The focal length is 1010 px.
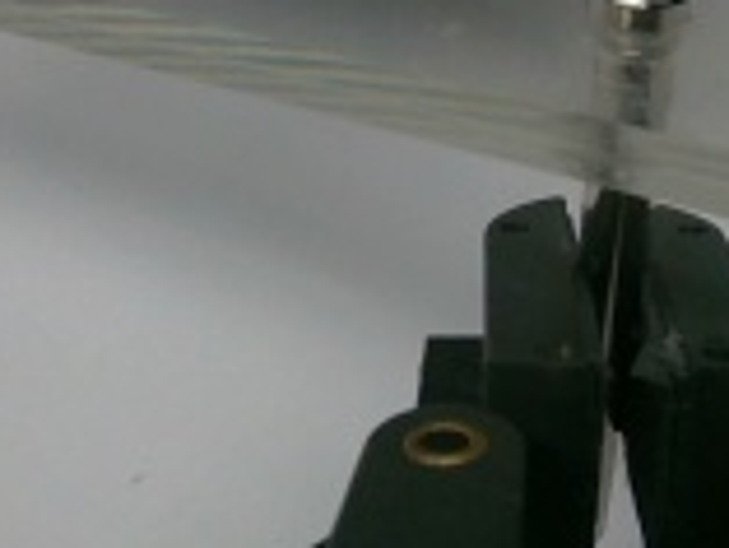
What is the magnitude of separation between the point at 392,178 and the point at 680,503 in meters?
0.114

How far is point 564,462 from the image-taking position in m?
0.074

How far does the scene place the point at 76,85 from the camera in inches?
8.21

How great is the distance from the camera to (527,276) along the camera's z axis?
8.6cm

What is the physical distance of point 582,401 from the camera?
73 millimetres

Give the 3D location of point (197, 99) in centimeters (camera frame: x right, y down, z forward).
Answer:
(-3.1, -3.4, 20.0)

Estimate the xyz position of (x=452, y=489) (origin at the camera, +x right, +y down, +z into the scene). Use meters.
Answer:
(0.006, 0.014, 0.065)

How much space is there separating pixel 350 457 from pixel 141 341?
0.042 meters

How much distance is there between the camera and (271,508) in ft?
0.489

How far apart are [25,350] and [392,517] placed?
123 mm

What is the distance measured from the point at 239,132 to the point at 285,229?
26mm

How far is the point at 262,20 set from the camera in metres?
0.189

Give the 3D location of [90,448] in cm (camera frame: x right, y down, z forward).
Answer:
(-4.0, 2.6, 16.1)

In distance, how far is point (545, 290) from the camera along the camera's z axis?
0.083m

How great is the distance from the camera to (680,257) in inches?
3.38

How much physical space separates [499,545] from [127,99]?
161mm

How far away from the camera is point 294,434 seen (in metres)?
0.155
